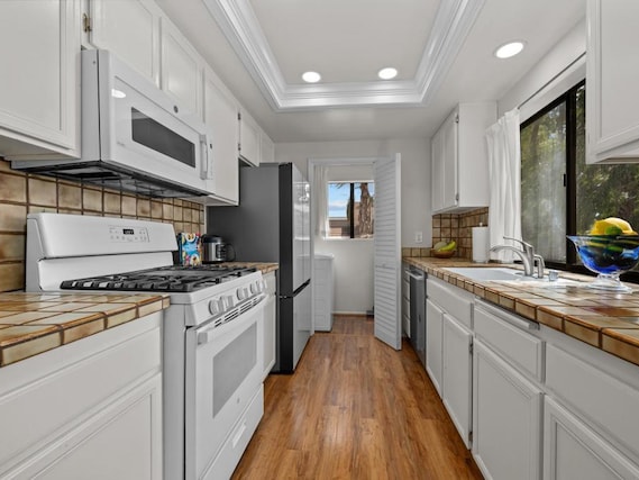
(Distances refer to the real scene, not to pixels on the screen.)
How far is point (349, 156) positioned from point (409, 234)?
3.82ft

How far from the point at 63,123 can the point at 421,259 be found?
2848mm

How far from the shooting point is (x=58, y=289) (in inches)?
47.4

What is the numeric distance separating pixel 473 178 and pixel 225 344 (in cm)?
238

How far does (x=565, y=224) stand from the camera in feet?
6.50

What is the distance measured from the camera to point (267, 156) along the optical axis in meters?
3.55

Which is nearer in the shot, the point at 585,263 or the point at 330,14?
the point at 585,263

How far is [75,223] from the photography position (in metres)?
1.33

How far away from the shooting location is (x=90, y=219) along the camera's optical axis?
141 cm

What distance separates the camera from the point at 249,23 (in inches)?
74.6

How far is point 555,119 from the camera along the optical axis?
2.10 m

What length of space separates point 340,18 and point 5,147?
175 centimetres

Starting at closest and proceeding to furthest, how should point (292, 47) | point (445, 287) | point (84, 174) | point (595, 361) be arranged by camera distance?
point (595, 361) → point (84, 174) → point (445, 287) → point (292, 47)

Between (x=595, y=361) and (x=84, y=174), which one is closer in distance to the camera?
(x=595, y=361)

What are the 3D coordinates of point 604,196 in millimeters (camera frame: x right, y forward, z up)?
(1557, 1678, 239)

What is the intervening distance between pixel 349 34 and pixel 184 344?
204 centimetres

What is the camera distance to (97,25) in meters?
1.18

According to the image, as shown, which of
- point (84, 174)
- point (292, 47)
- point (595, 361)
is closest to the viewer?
point (595, 361)

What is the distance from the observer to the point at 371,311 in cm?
431

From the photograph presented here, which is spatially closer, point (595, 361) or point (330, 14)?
point (595, 361)

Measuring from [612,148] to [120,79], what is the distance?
1.71 m

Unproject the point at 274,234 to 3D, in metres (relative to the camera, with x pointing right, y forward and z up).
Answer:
(-0.35, 2.56, 0.05)

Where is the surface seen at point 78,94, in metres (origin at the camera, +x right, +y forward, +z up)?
(-0.83, 1.14, 0.50)
